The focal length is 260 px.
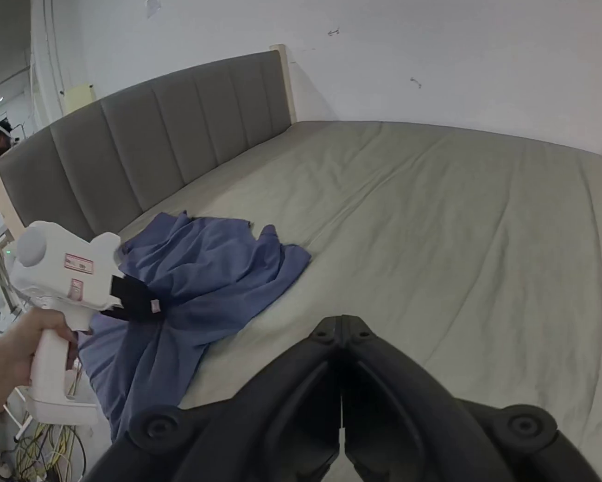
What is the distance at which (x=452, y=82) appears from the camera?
71.9 cm

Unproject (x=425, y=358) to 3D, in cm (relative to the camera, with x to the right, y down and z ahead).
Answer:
(13.7, 13.9, 26.1)

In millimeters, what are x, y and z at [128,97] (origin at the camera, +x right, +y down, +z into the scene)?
(-498, -372, 563)

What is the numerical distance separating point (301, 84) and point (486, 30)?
81.6 centimetres

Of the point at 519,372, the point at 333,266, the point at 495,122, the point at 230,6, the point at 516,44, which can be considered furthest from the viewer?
the point at 230,6

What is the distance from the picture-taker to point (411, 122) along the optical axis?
90.4 cm

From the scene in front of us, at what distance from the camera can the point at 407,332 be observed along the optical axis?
0.966ft

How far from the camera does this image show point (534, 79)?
524 mm

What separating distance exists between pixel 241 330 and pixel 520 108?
106.2cm

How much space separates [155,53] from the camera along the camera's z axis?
1.425m

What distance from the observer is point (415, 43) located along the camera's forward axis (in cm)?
69.9

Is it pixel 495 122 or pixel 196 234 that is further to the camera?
pixel 495 122

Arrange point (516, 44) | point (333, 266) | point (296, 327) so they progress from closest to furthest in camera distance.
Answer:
point (296, 327) < point (333, 266) < point (516, 44)

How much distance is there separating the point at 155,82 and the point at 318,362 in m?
0.853

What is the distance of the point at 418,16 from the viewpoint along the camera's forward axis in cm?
62.6

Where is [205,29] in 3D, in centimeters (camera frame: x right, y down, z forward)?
(-59.7, -115.0, 110.9)

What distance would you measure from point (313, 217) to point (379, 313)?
253 millimetres

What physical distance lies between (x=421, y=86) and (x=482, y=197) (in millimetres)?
602

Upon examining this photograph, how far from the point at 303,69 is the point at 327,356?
1.217m

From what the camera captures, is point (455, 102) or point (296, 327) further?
point (455, 102)

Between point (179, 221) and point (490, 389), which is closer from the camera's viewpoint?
point (490, 389)

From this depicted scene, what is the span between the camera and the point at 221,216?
0.595 metres

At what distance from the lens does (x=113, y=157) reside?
0.586 m
